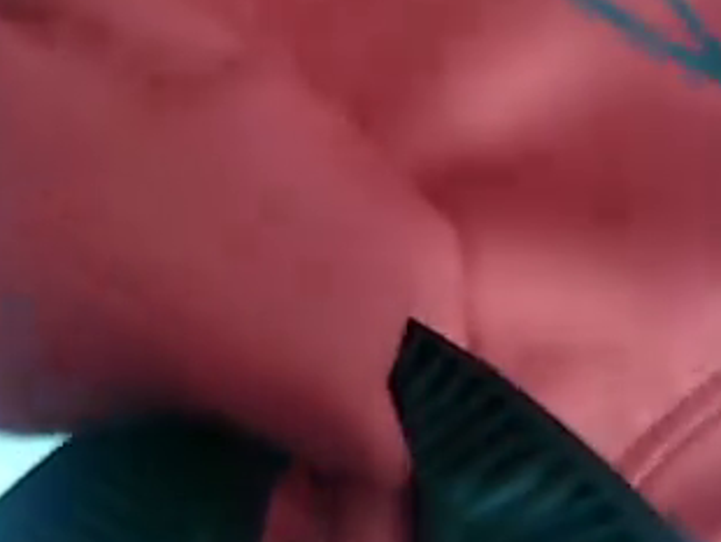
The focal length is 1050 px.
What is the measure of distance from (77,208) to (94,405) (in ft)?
0.078

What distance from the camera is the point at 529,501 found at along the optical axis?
0.318ft

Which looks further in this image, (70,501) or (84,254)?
(84,254)

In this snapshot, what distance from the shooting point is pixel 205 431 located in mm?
111

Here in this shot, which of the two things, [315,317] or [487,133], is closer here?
[315,317]

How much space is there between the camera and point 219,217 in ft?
0.410

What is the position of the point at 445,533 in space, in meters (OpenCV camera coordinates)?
(0.007, 0.023, 0.094)

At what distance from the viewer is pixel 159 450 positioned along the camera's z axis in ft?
0.349

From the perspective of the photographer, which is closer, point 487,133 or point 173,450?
point 173,450

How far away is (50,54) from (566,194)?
76 millimetres

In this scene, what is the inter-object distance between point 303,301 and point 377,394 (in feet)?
0.046

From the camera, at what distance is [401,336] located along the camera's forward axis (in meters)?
0.127

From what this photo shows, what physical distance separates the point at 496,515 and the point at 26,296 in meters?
0.062

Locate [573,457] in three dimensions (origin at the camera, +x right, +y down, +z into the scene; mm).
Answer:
(21, 18, 102)

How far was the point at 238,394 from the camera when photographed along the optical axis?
12.1cm

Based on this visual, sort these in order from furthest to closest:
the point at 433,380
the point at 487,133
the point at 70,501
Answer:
the point at 487,133
the point at 433,380
the point at 70,501

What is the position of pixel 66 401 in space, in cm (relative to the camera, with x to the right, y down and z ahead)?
(-3.5, 1.5, 12.8)

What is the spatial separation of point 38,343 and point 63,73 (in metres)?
0.032

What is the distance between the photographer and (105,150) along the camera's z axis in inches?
4.82

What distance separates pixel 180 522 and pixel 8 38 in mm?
60

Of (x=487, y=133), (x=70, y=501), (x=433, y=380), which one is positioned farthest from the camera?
(x=487, y=133)

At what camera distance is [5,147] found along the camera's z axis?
0.121 m

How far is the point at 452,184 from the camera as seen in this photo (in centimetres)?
14.9
